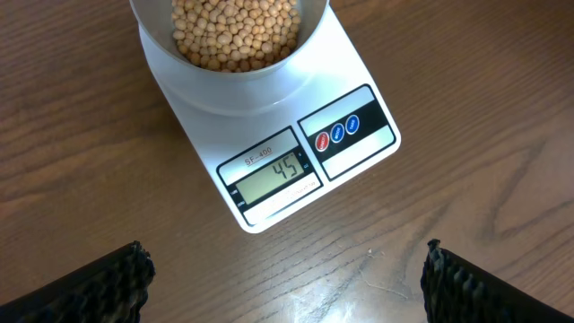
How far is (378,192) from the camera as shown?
25.4cm

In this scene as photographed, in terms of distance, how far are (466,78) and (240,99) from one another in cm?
21.3

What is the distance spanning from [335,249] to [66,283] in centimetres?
20.8

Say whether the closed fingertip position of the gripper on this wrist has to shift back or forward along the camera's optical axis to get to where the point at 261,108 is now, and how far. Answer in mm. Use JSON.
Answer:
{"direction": "forward", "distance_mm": 118}

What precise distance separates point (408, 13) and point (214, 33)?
0.606ft

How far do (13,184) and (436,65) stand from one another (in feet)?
1.23

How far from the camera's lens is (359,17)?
0.869 feet

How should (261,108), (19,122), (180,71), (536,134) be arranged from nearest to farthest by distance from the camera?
1. (180,71)
2. (261,108)
3. (19,122)
4. (536,134)

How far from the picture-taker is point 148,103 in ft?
0.80

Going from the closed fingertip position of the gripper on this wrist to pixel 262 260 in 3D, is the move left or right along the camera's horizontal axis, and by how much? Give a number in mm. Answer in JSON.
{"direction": "left", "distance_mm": 22}

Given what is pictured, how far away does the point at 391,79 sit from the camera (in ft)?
0.86

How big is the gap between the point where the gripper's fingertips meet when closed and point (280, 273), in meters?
0.16

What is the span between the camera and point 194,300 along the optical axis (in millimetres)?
234

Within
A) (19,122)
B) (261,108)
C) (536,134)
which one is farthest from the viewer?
(536,134)

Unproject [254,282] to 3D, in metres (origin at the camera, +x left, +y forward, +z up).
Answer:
(0.029, 0.240, -0.099)

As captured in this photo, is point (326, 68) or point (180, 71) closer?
point (180, 71)

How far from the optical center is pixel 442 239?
25.6 centimetres

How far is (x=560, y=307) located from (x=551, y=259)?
1.65 inches

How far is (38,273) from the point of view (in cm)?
22.6

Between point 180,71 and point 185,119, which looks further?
point 185,119

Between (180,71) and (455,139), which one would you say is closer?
(180,71)

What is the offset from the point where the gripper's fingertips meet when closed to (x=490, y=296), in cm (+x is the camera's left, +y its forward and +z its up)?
(-4.9, -2.7, 0.2)

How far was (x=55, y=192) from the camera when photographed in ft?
0.76

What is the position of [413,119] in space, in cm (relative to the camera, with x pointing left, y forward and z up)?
(-11.2, 26.2, 3.8)

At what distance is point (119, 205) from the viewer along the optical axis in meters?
0.23

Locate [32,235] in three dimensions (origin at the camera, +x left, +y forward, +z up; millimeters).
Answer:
(203, 228, -58)

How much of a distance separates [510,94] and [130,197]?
13.91 inches
